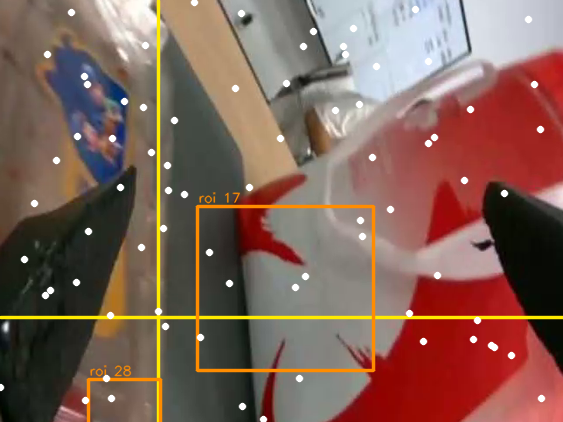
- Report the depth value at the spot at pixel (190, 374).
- 26.5 centimetres
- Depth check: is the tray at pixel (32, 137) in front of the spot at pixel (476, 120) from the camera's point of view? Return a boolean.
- True
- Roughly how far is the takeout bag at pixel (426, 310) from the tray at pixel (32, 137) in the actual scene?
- 22.6 centimetres
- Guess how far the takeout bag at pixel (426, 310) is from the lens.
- 25.8 centimetres
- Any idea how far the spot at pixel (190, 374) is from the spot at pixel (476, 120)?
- 21.4 centimetres
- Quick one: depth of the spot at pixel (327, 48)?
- 292.4 centimetres
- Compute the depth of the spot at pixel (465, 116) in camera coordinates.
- 27.0 centimetres
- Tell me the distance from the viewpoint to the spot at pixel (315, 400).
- 28.8 centimetres
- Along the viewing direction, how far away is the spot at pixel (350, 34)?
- 289.5 centimetres
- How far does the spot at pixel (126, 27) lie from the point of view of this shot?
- 28.1 centimetres
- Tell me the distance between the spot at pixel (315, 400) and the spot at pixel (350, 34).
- 283.2 centimetres
